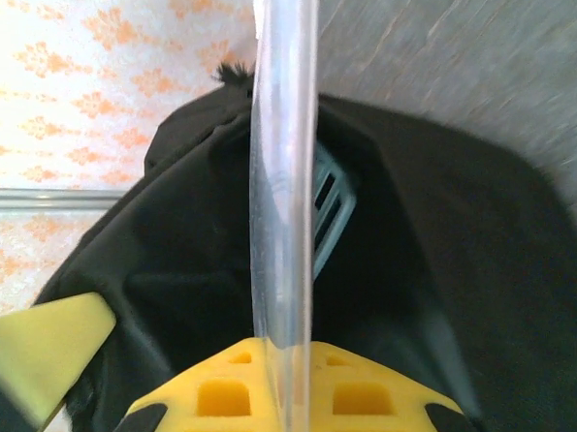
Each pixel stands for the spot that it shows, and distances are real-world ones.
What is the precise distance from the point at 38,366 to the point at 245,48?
44.1 cm

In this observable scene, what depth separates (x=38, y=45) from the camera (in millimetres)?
412

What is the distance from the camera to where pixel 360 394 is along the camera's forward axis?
0.071 meters

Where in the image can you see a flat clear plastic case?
[284,173]

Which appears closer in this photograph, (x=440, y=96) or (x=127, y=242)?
(x=127, y=242)

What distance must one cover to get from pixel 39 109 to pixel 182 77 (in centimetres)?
19.7

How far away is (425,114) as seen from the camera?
27.2cm

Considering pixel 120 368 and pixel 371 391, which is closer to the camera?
pixel 371 391

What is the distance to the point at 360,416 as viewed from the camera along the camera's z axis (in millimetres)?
60

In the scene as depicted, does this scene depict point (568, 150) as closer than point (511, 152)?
Yes

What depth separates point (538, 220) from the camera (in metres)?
0.193

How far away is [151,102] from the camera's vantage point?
1.759ft

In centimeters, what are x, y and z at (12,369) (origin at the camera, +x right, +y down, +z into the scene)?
(-7.8, 4.4, 10.7)

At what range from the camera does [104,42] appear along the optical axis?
42.5cm

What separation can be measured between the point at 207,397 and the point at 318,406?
0.021 m

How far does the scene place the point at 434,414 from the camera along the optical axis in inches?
2.35

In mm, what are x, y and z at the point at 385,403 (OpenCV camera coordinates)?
(17, 34, 67)

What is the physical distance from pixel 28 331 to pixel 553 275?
0.219m
